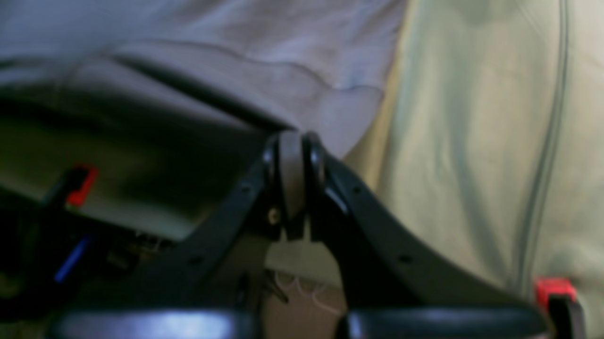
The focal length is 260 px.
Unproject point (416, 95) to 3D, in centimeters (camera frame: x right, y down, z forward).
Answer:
(10.1, -6.6, 22.9)

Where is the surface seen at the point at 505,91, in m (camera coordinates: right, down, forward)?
(0.176, -0.068, 0.222)

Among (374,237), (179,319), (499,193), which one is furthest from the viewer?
(499,193)

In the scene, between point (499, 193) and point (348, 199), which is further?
point (499, 193)

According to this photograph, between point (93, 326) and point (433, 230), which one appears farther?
point (433, 230)

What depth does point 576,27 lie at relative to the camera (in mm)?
226

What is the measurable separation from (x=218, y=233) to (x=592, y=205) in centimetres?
28.7

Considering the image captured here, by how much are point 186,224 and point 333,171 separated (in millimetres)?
168

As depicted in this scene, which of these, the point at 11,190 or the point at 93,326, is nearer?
the point at 93,326

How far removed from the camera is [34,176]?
0.224 metres

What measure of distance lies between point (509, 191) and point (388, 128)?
0.108 meters

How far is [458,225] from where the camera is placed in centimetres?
20.6

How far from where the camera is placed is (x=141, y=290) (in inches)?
1.96

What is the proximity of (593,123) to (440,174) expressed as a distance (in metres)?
0.139

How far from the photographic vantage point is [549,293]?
7.22 inches

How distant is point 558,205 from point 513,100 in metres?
0.093

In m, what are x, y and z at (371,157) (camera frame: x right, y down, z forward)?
(0.058, -0.010, 0.219)

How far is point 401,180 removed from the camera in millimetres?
215

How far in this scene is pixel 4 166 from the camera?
0.738ft

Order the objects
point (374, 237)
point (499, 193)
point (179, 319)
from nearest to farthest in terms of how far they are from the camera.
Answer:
point (179, 319) < point (374, 237) < point (499, 193)

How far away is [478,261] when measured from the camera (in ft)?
0.656

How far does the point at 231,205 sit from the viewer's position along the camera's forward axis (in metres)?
0.078

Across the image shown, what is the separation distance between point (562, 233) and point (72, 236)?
0.409 m
